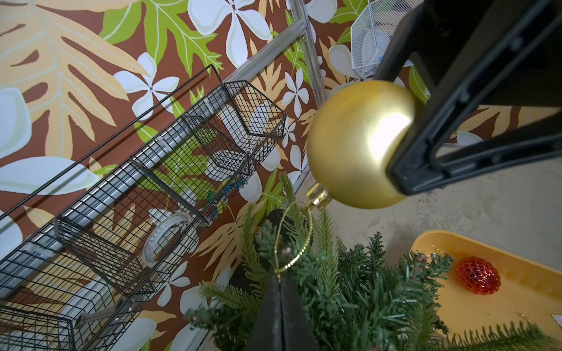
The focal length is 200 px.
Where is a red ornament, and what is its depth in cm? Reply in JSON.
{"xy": [477, 273], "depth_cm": 32.8}
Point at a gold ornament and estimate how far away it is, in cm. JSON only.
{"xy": [361, 123], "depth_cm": 7.7}
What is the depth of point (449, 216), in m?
0.44
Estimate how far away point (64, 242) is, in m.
0.25
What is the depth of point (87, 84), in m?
0.29
